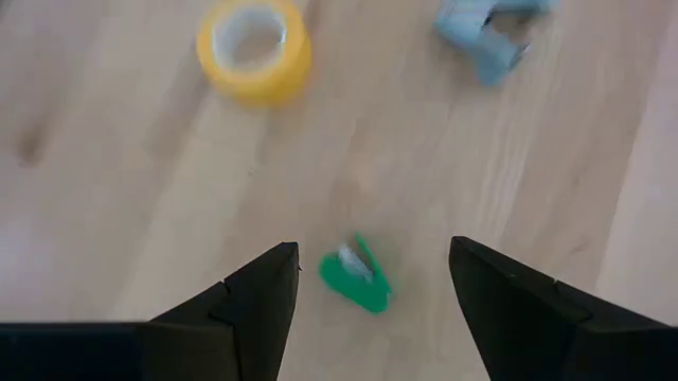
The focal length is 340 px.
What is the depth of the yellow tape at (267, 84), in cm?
18.8
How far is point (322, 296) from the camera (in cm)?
18.2
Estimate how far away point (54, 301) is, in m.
0.198
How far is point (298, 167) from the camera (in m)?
0.196
